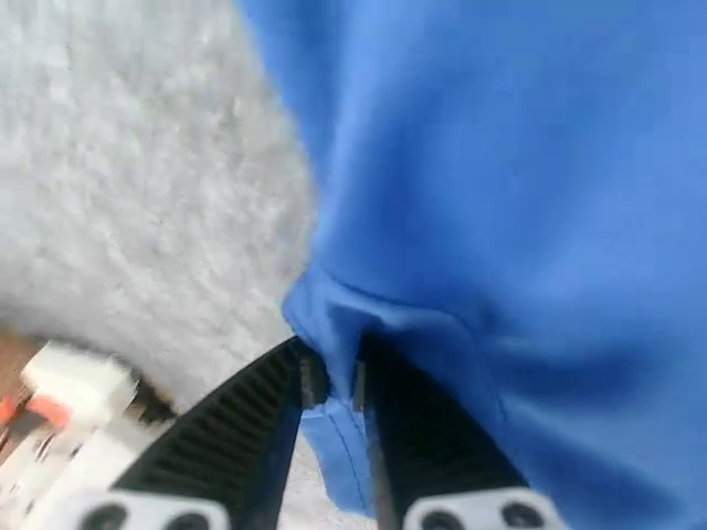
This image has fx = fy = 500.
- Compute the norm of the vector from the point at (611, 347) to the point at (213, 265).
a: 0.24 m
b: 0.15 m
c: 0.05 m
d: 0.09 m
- d
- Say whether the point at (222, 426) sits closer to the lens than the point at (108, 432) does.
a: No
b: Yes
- b
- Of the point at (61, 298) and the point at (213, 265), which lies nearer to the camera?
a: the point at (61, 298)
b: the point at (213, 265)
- b
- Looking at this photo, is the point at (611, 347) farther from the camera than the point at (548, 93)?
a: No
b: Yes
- b
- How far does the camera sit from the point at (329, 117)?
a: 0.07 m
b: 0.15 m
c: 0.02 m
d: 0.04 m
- a
